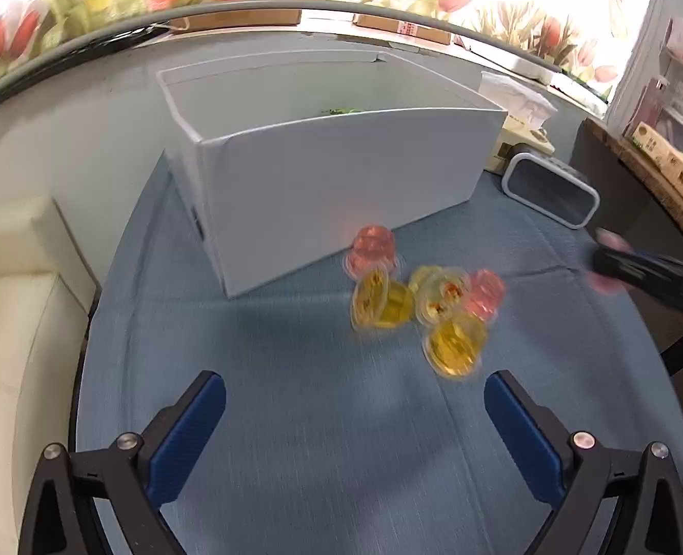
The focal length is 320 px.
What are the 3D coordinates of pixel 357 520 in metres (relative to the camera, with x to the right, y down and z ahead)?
(0.007, 0.133, 0.135)

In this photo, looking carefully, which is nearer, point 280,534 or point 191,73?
point 280,534

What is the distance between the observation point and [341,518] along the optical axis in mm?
135

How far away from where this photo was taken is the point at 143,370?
0.171 m

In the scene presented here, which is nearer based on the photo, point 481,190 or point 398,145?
point 398,145

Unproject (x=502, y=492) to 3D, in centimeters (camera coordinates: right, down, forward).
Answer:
(10.0, 13.7, 14.6)

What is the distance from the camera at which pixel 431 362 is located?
0.204 metres

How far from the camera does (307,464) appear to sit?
15.4cm

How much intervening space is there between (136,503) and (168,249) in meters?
0.230

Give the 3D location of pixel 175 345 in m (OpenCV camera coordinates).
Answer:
(-0.111, 0.045, 0.187)

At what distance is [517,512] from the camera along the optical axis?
136 millimetres

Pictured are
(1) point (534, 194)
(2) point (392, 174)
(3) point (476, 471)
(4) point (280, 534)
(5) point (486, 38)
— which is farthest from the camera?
(5) point (486, 38)

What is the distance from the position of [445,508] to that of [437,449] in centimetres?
3.9

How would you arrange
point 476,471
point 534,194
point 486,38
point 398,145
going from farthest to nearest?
1. point 486,38
2. point 534,194
3. point 398,145
4. point 476,471

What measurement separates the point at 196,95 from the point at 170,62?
22.5 cm

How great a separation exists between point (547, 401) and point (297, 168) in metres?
0.241

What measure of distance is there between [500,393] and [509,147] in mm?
386

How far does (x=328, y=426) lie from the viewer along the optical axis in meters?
0.170

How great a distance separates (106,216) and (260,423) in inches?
25.71

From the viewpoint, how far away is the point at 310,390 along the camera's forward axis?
0.183 metres

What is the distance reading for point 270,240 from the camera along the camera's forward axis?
20.1cm

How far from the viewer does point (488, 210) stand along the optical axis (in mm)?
336

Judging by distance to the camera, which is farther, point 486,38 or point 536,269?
point 486,38
